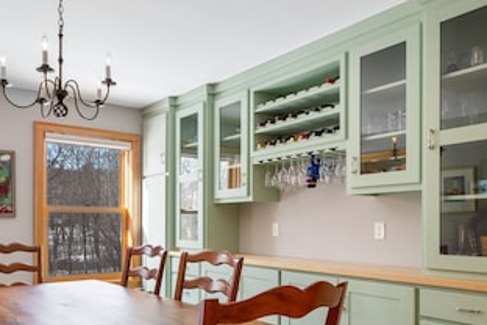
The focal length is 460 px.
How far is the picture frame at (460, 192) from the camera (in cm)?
239.1
